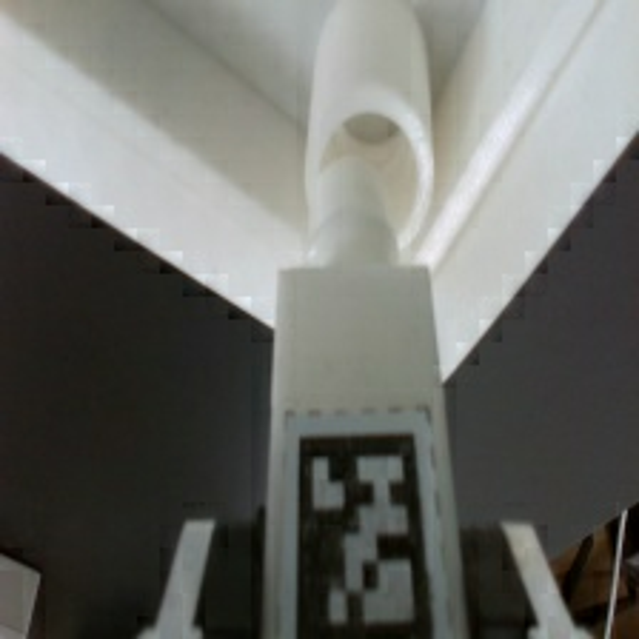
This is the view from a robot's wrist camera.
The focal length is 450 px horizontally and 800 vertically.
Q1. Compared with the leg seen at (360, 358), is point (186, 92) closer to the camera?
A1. No

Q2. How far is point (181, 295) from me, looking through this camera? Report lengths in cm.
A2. I'd estimate 19 cm.

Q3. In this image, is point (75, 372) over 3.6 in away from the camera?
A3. Yes

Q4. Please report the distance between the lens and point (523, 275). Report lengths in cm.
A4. Somewhere near 12 cm.

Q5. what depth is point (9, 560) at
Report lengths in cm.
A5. That's 34 cm.

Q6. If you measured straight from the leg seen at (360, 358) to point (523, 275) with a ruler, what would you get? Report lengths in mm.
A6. That's roughly 70 mm.

